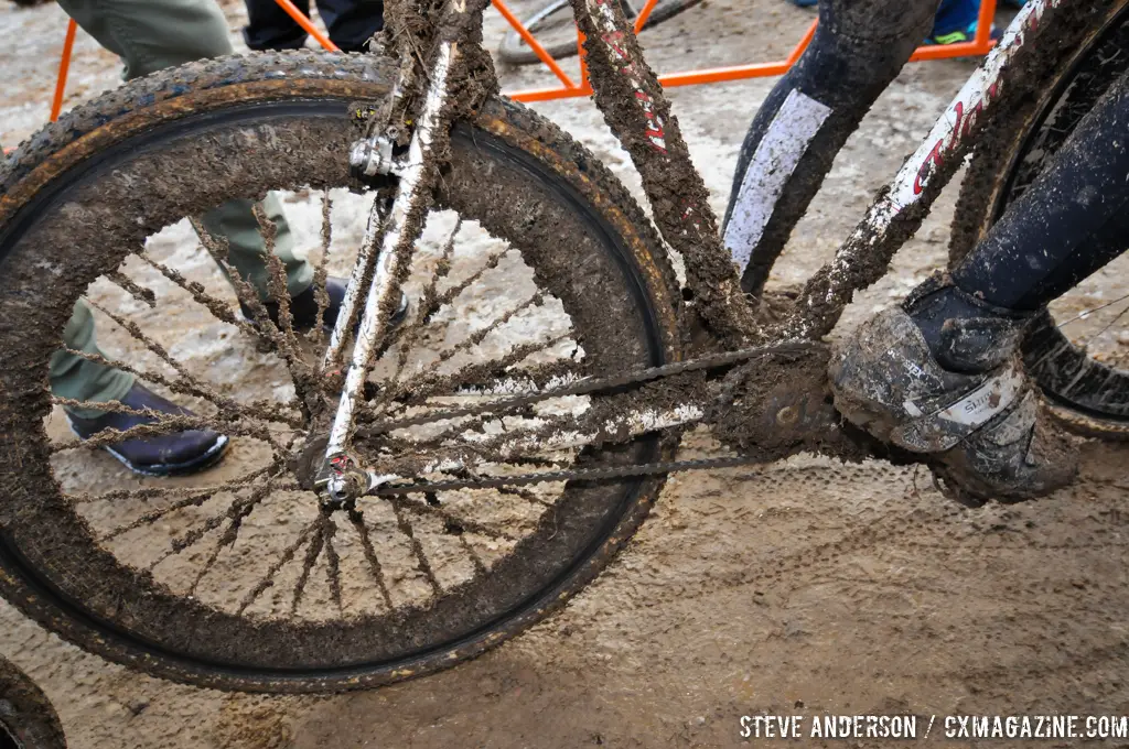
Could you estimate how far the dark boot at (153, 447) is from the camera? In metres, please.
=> 1.66
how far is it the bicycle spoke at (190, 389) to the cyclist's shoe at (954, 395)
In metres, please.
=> 0.78
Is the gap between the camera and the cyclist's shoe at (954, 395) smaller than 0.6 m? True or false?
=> false
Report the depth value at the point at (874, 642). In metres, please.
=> 1.34
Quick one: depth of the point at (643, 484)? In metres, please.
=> 1.24
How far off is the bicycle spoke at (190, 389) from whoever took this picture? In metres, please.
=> 1.25
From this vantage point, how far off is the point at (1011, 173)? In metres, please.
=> 1.34
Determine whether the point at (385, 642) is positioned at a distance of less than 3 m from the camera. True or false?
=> true
